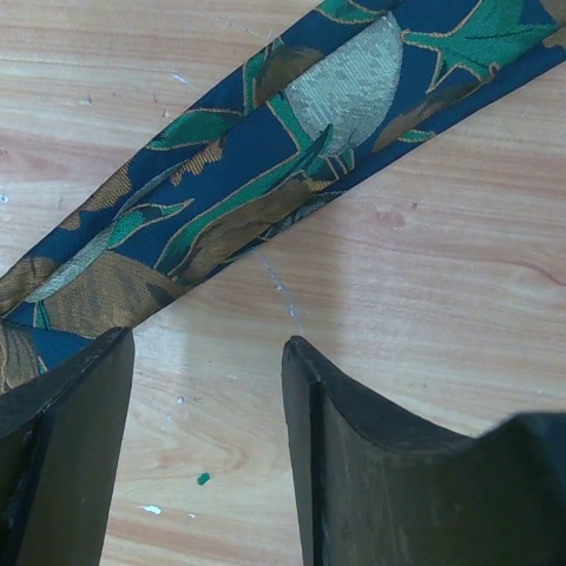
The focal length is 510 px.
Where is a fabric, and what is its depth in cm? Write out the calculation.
Pixel: (381, 70)
Endpoints: (181, 114), (260, 243)
Apparent size = √((260 - 181)² + (243 - 114)²) = 151 px
Actual size ≈ 4.9 cm
Depth = focal length × actual size / apparent size = 510 × 4.9 / 151 = 16.5 cm
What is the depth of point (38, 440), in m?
0.08
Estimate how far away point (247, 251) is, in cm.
17.2
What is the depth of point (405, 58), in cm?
15.1
